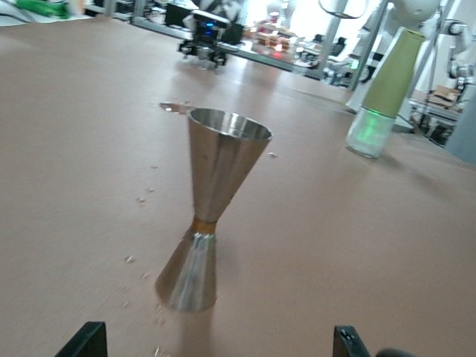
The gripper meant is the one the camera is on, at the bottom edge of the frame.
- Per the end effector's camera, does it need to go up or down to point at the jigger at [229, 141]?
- up
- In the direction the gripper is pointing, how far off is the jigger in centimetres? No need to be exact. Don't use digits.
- four centimetres
